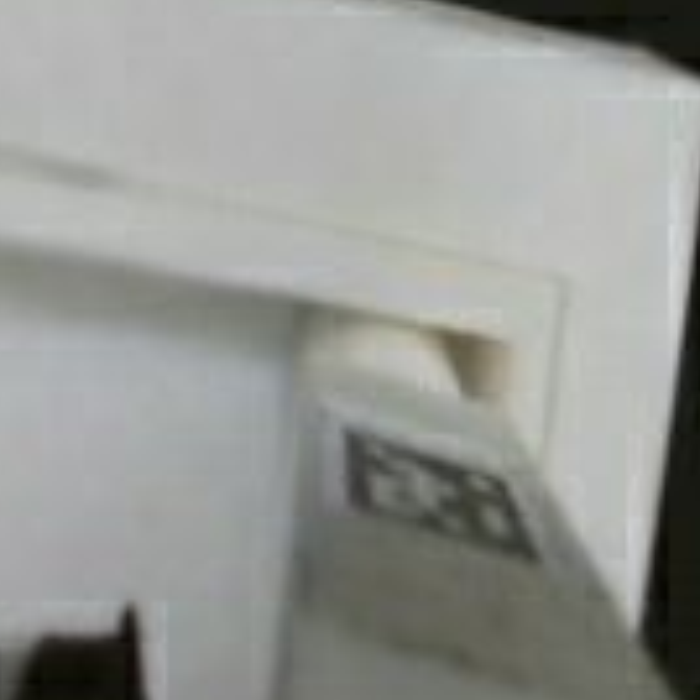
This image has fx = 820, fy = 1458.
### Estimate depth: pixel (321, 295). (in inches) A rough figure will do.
About 5 inches

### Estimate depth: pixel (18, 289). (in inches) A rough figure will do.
About 6 inches

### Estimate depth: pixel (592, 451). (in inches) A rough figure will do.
About 5 inches

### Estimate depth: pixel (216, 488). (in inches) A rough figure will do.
About 6 inches

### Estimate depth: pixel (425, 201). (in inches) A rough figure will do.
About 5 inches

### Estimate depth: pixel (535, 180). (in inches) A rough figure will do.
About 5 inches

